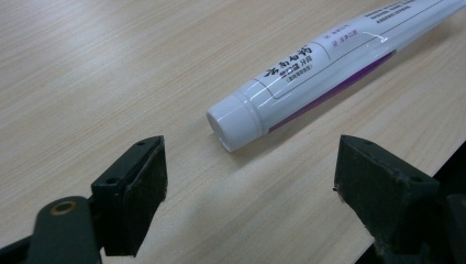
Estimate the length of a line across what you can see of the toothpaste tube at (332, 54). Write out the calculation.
Real span ~ 3.5 cm
Edges: (321, 35), (351, 84)
Span in the image = sqrt((351 - 321)**2 + (84 - 35)**2) = 57 px
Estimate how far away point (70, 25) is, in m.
0.200
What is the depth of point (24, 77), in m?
0.174
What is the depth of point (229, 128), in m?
0.124
